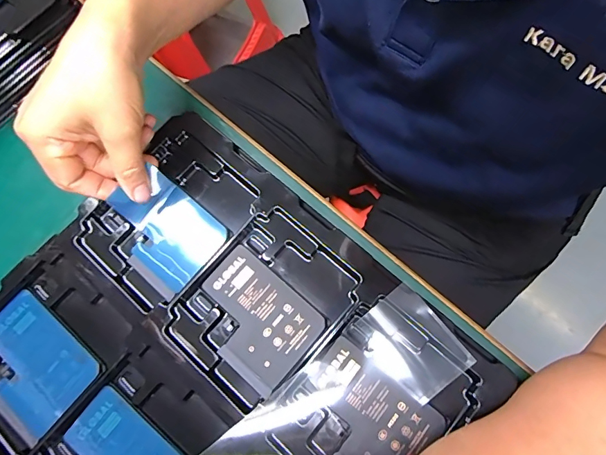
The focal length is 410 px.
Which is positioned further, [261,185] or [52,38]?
[52,38]

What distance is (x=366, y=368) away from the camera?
27.2cm

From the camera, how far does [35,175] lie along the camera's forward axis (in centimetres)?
38.0

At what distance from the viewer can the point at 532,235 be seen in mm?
430

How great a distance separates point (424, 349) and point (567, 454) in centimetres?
9.6

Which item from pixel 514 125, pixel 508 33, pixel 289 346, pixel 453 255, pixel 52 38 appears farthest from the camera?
pixel 453 255

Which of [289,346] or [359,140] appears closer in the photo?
[289,346]

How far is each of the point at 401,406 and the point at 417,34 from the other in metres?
0.23

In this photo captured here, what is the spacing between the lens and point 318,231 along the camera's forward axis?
0.30 meters

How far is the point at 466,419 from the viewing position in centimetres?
25.2

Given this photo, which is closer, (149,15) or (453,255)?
(149,15)

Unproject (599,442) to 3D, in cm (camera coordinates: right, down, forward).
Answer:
(15.4, 11.1, 20.2)

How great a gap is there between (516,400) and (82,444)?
0.28m

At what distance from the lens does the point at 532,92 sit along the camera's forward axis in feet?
0.71

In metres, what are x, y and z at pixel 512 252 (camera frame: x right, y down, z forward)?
(0.230, 0.027, 0.432)

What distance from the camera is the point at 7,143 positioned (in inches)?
15.41

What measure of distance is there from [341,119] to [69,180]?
9.66 inches

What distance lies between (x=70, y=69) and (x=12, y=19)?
0.620 feet

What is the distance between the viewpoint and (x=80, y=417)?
0.942ft

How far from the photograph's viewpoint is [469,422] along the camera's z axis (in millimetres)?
250

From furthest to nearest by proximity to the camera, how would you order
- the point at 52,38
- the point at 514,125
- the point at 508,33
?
the point at 52,38 → the point at 514,125 → the point at 508,33

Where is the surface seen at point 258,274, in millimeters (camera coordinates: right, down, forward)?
(-32, 34, 301)

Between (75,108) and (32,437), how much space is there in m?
0.22
